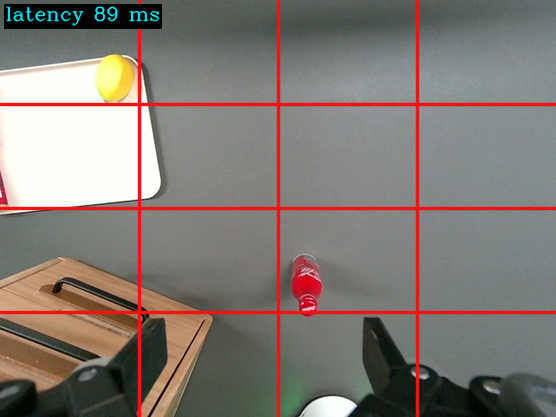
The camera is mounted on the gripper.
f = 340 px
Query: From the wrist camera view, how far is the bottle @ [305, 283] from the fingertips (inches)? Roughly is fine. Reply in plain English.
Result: Right now, the bottle @ [305, 283] is 16 inches from the gripper tips.
